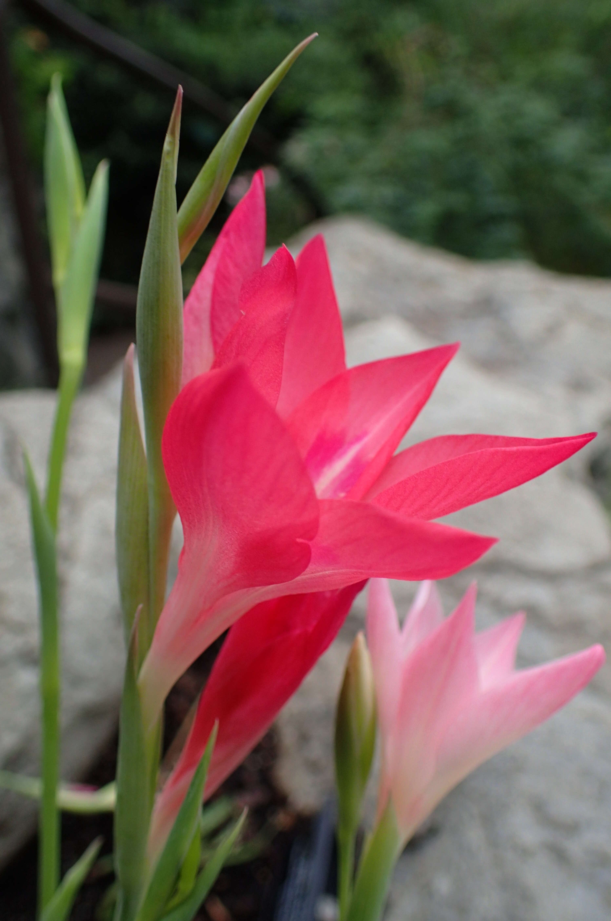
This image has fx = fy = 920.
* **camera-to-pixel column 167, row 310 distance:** 129 mm
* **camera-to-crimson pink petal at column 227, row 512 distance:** 115 mm
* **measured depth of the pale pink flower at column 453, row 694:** 166 mm
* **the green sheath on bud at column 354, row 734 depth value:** 174 mm
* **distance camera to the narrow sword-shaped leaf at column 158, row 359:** 131 mm
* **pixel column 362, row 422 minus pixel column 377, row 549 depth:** 28 mm
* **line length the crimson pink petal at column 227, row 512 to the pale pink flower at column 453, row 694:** 72 mm
